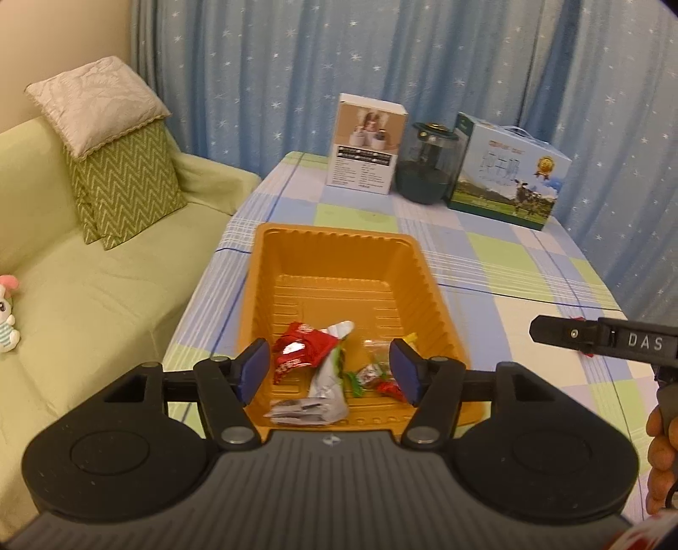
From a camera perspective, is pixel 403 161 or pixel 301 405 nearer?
pixel 301 405

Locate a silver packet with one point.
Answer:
(324,391)

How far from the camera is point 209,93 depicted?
1.01 metres

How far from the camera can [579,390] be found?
0.32 m

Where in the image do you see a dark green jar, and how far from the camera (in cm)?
[426,169], 62.7 cm

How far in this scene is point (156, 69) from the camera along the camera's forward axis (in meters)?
0.99

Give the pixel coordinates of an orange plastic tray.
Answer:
[271,271]

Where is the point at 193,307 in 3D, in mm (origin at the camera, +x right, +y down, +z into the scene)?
(-167, 49, 356)

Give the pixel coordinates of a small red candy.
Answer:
(390, 387)

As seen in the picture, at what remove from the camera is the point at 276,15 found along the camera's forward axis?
755mm

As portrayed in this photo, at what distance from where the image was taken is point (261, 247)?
0.36m

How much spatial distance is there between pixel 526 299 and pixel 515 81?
1.832ft

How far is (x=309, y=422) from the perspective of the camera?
0.21 m

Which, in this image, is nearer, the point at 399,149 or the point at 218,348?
the point at 218,348

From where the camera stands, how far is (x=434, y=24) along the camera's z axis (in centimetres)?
64.1

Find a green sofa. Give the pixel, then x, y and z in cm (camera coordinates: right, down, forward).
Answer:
[85, 296], at (-69.9, 8.3, 69.8)

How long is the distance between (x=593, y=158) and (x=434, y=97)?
0.52 metres

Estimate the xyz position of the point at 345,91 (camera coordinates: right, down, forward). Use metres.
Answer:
(0.042, -0.536, 0.860)

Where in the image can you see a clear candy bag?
(375, 349)

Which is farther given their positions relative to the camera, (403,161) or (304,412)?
(403,161)

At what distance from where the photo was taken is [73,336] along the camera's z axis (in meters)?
0.60

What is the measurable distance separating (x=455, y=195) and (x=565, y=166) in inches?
11.50

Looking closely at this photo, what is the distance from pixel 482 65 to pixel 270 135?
0.74m
